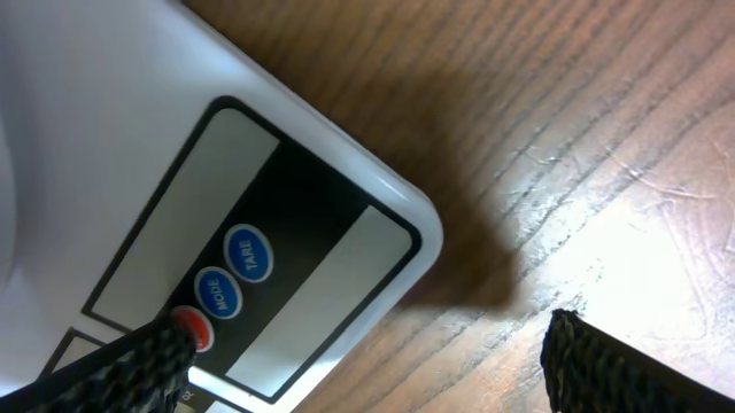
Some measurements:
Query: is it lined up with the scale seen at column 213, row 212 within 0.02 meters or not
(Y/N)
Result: N
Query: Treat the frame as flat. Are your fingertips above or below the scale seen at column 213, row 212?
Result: below
